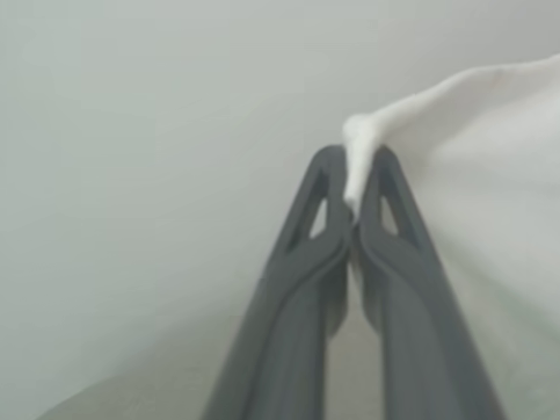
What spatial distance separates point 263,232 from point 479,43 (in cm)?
32.7

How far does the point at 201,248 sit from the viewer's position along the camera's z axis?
69.7 cm

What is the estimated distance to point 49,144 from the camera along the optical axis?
629mm

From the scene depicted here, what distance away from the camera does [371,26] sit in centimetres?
55.2

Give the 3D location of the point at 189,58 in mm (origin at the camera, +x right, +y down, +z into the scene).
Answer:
(-91, -153, 575)

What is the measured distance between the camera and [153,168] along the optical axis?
0.643m

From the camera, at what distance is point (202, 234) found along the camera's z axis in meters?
0.687

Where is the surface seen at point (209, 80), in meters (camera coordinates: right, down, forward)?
(-0.073, -0.134, 0.588)

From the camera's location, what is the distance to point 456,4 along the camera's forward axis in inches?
21.12

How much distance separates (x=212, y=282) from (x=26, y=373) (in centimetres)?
27.6

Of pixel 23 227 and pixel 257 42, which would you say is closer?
pixel 257 42

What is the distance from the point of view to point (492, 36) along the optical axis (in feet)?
1.812

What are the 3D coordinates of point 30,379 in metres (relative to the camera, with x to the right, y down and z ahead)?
(-0.312, 0.212, 0.809)

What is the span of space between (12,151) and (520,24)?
0.551 m

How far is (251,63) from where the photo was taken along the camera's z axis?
0.576m

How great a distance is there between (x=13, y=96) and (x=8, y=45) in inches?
2.09

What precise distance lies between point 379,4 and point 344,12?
0.036m

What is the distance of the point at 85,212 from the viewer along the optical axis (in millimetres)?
673

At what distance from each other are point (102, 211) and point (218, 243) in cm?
13.2
